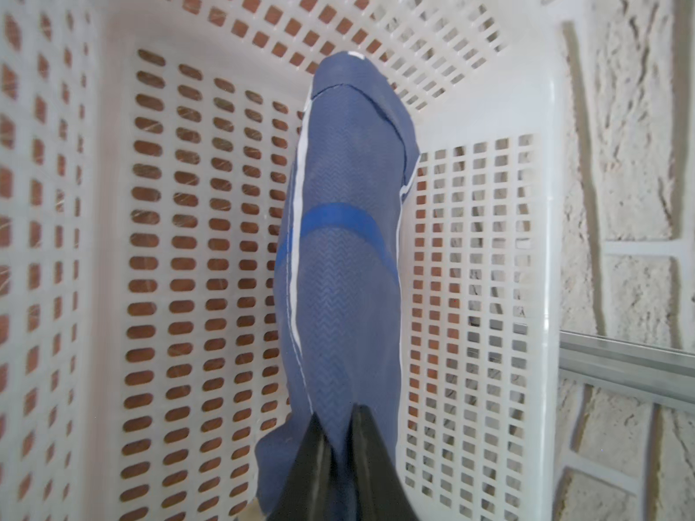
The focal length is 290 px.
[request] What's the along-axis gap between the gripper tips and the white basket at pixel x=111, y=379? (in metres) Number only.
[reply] 0.028
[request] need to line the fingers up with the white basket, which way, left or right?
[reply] left
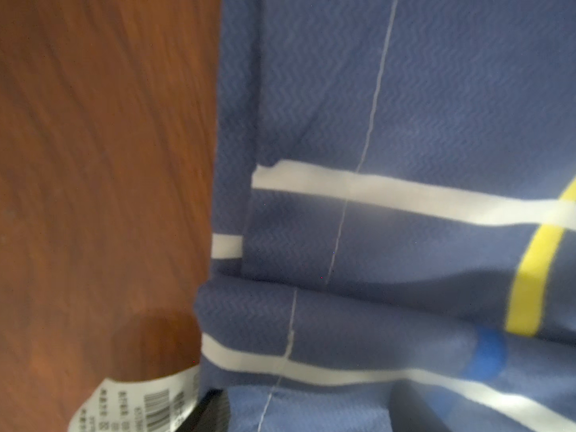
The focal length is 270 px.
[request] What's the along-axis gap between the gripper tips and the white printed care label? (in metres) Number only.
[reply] 0.008
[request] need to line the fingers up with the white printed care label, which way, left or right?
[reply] left
